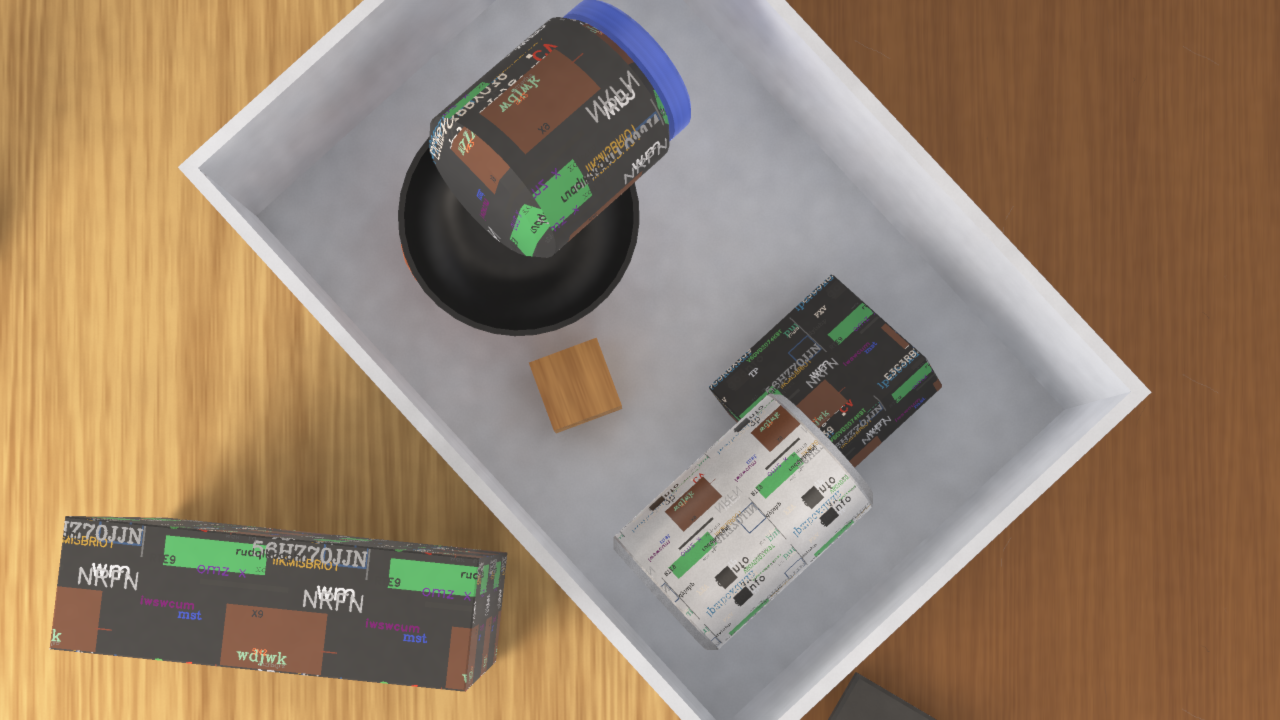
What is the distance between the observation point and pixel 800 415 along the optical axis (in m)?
1.101

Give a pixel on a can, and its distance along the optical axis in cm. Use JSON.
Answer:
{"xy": [744, 521], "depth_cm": 109.0}

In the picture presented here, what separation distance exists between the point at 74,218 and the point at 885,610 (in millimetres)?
485

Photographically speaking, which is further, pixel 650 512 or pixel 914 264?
pixel 914 264

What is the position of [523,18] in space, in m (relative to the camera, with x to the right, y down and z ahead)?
(-0.063, -0.183, 1.251)

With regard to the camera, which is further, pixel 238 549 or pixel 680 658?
pixel 680 658

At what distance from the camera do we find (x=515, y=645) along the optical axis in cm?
123.1

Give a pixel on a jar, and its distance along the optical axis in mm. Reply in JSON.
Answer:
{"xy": [560, 127], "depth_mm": 1045}

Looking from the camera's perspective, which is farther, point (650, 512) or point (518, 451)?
point (518, 451)

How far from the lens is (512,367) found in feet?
4.062

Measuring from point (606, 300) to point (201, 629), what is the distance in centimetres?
32.6

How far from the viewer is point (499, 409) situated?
4.056 ft

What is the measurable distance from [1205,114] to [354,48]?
463 millimetres

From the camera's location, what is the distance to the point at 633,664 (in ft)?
3.481

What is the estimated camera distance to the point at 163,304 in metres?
1.243

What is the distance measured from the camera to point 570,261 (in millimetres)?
1173

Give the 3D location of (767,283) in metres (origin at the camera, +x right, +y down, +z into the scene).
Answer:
(0.068, -0.041, 1.242)

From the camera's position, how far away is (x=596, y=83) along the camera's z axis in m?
1.053

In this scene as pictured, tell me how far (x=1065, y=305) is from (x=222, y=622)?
0.407 meters
